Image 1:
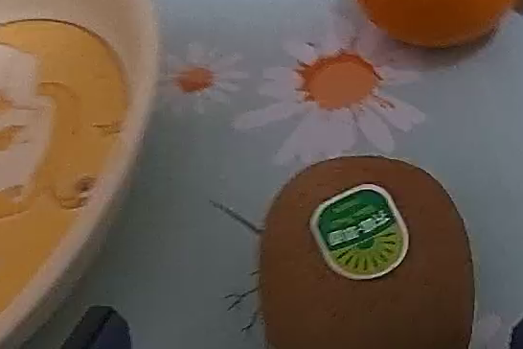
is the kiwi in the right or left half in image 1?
right

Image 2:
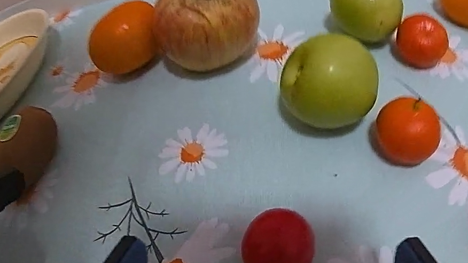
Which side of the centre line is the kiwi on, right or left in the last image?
left

